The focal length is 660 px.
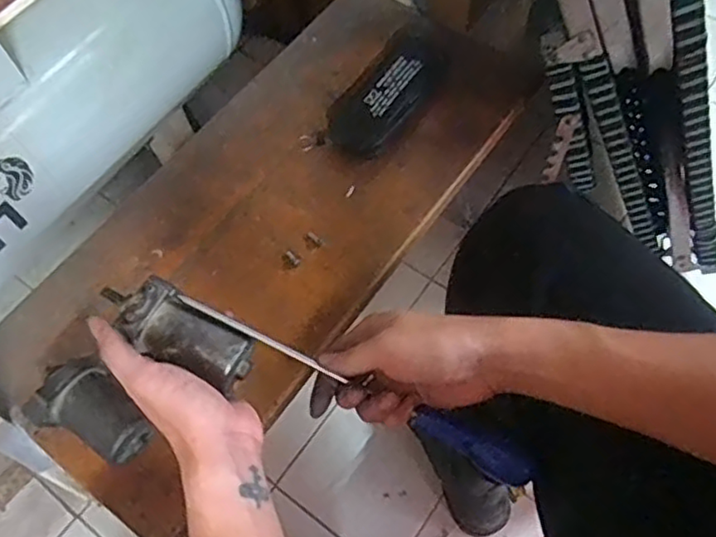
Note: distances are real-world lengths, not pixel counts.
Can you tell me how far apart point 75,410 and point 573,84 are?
0.553 metres

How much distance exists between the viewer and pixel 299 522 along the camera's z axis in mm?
908

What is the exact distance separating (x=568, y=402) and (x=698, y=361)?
0.082 m

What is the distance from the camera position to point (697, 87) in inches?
25.17

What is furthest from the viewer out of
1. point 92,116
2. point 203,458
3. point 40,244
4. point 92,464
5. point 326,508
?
point 40,244

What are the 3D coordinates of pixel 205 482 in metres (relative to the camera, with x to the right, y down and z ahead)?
(-0.092, 0.129, 0.397)

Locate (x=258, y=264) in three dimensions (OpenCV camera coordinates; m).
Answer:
(-0.096, -0.004, 0.642)

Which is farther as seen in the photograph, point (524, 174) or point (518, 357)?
point (524, 174)

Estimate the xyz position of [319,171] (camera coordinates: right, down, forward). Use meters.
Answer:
(-0.040, -0.100, 0.681)

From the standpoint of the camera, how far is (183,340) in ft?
1.537

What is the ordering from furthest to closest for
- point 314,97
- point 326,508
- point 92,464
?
point 326,508, point 314,97, point 92,464

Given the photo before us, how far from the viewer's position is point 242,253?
649mm

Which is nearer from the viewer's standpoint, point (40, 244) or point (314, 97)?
point (314, 97)

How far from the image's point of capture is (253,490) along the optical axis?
1.359ft

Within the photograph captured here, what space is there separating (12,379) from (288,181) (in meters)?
0.319

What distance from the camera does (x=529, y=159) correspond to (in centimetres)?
107.5

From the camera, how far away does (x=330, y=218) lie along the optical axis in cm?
66.0

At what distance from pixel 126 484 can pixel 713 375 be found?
448 mm

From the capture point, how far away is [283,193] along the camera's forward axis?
0.676 meters

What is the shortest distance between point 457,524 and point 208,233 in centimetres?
52.8

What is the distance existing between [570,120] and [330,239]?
0.290m

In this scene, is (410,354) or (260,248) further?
(260,248)

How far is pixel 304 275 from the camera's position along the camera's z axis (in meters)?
0.635
